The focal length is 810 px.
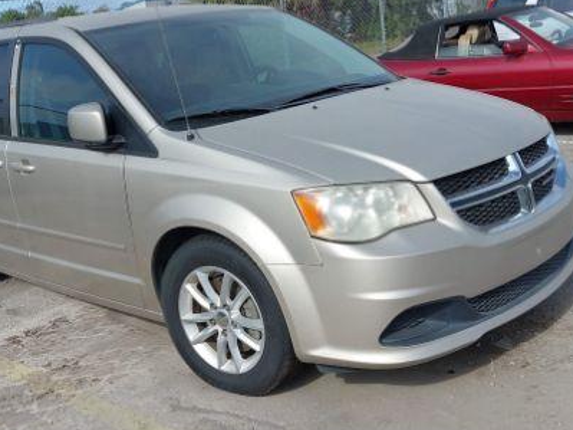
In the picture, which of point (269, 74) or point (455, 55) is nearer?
point (269, 74)

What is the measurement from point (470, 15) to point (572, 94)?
140 centimetres

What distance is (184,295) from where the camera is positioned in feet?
12.2

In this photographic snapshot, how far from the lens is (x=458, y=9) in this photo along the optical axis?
59.8 feet

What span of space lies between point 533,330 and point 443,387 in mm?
697

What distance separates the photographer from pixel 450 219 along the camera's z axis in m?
3.24

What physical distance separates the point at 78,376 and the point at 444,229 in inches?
82.1

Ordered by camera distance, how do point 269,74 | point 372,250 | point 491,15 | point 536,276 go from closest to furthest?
point 372,250 < point 536,276 < point 269,74 < point 491,15

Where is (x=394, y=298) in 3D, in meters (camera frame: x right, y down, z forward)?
(0.41, 0.32, 3.12)

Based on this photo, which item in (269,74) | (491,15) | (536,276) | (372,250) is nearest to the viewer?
(372,250)

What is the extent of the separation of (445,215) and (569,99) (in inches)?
203

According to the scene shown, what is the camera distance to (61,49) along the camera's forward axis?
13.9ft

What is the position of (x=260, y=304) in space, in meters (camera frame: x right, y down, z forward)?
(-0.11, 0.37, 3.38)

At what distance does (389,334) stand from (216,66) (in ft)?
5.86

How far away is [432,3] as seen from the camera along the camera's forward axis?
17.3 metres

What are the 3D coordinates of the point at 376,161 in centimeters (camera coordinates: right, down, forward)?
(37, -22, 330)

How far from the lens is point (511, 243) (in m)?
3.39

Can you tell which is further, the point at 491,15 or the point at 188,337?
the point at 491,15

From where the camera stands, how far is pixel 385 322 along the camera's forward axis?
3155mm

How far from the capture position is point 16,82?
4526 mm

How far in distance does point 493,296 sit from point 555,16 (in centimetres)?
600

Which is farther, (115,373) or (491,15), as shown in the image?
(491,15)

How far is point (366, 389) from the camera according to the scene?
3.64m
